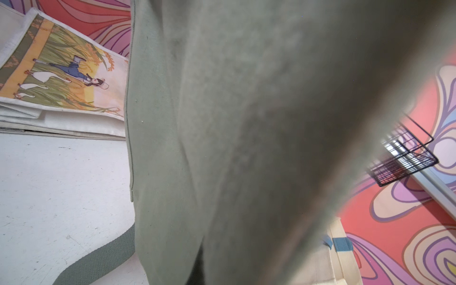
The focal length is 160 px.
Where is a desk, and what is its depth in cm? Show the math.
Pixel: (62, 197)
Edges: (67, 138), (67, 267)
Apparent span = 267 - 138 = 129 px
Real span ~ 22.6 cm
Depth = focal length * real span / apparent span = 160 * 22.6 / 129 = 28.0 cm
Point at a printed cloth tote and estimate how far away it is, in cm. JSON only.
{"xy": [62, 73], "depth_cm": 36.9}
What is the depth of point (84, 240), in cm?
26.1
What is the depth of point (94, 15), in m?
0.528
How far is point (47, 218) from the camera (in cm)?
24.9
